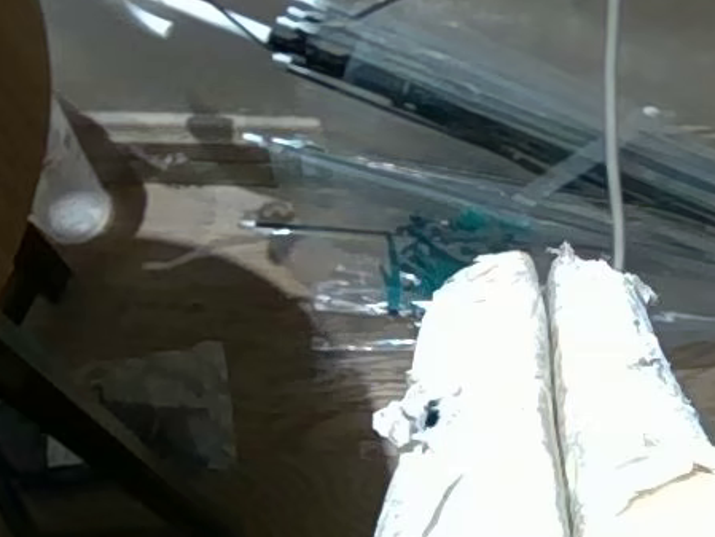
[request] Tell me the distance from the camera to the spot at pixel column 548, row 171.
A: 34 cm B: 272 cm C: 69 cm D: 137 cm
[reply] C
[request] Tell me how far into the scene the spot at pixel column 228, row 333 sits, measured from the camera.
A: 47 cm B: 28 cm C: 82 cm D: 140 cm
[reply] C
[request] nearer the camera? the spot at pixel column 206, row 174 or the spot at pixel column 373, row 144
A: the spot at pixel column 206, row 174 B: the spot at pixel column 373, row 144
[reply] B
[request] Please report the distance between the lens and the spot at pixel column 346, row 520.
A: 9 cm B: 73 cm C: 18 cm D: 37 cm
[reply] B
